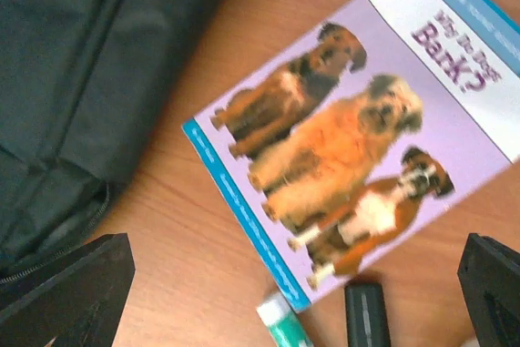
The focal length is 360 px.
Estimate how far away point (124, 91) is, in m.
0.23
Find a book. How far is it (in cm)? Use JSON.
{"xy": [412, 96], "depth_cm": 24.1}
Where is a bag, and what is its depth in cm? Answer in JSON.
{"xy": [110, 0], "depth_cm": 22.7}
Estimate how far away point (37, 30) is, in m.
0.23
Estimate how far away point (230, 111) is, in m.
0.26
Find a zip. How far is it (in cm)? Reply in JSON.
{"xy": [102, 209], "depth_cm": 23.9}
